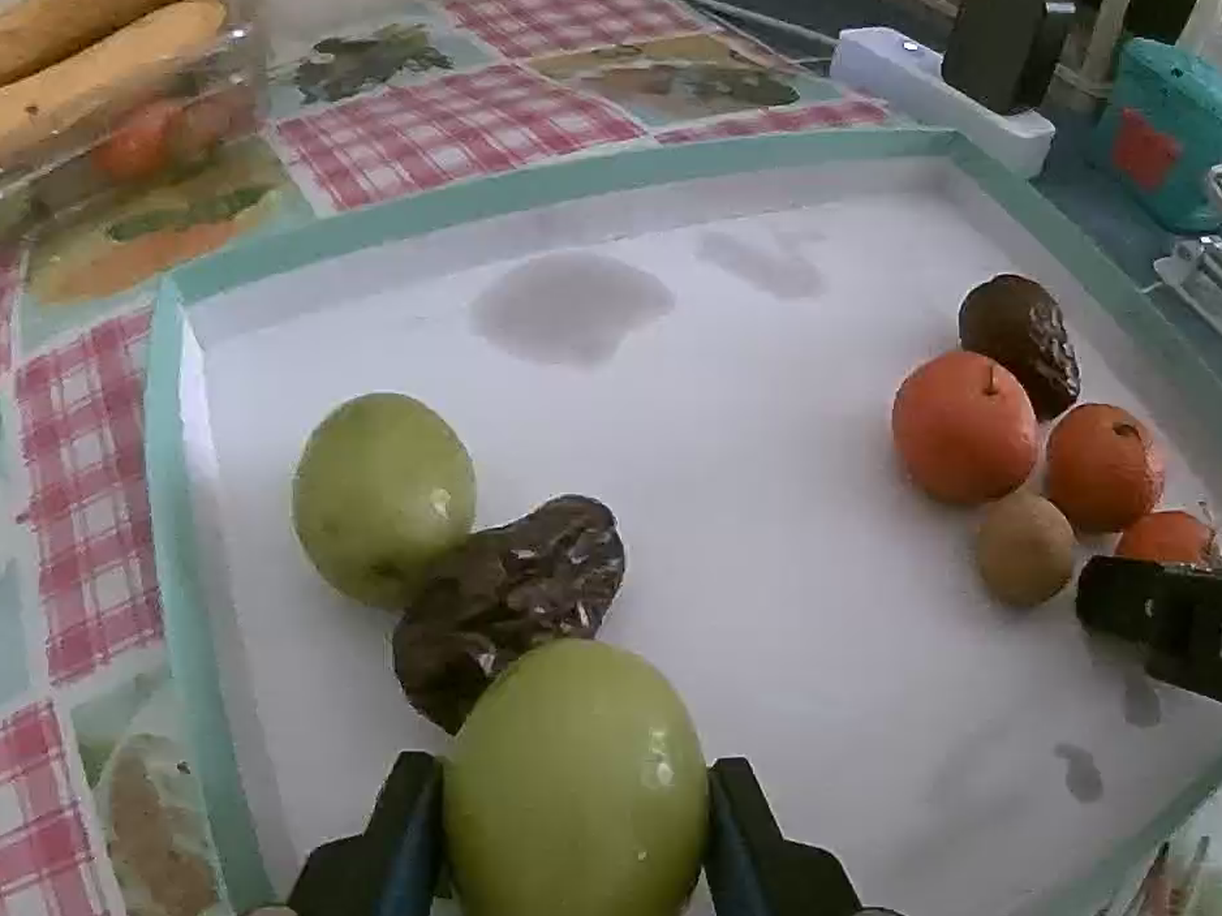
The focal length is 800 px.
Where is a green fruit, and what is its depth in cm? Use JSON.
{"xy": [575, 791], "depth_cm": 9.2}
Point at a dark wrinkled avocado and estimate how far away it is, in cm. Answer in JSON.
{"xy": [1008, 321], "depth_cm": 20.2}
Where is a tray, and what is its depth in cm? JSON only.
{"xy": [683, 332], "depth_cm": 22.7}
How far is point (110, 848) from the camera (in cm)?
14.9
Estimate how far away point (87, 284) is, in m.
0.24
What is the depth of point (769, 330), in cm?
22.9
